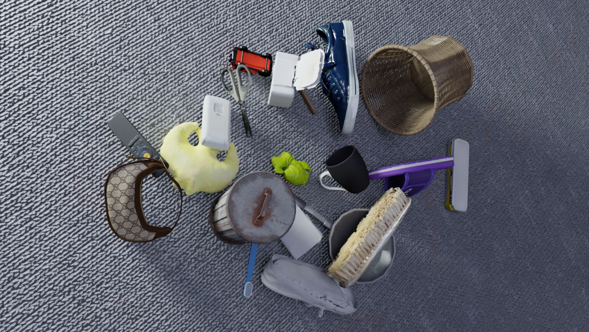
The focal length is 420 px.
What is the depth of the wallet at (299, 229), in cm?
94.8
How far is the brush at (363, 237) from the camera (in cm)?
96.3
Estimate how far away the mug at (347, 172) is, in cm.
102.6
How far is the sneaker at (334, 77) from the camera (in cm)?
104.4
